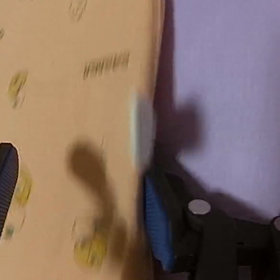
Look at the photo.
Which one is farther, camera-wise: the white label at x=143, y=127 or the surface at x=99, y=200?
surface at x=99, y=200
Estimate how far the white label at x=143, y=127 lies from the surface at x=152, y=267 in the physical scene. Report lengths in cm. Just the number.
5.4
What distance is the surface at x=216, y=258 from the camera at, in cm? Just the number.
6.8
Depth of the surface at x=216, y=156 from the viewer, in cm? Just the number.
10.1
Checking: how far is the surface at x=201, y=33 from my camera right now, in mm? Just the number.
107
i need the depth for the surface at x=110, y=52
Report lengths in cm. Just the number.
13.1
